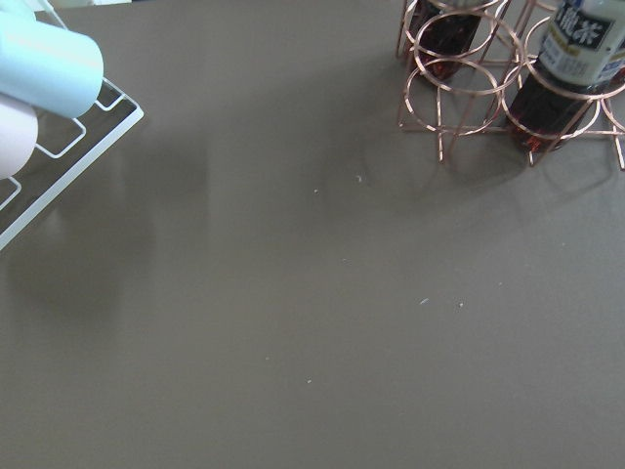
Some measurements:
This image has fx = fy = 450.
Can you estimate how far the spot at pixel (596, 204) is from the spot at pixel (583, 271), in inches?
2.8
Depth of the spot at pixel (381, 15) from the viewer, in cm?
52.5
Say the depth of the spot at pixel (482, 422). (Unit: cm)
37.7
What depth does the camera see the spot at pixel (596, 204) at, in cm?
43.7
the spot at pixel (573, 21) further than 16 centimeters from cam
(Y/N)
Y
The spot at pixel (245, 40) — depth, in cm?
52.2
